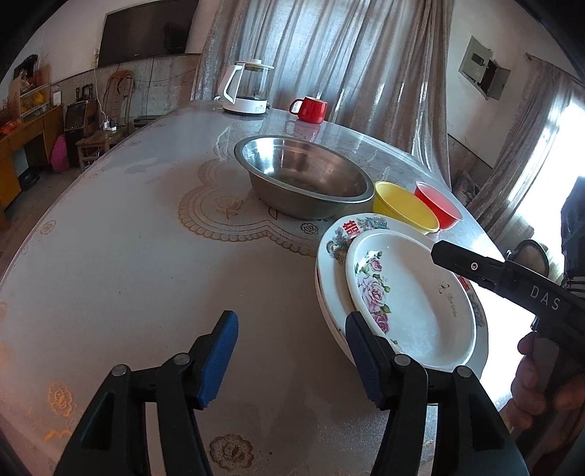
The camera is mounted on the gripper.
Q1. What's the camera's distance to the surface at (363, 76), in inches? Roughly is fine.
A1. Its depth is about 52 inches.

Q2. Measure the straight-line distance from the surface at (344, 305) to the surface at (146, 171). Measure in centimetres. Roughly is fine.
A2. Roughly 30 centimetres.

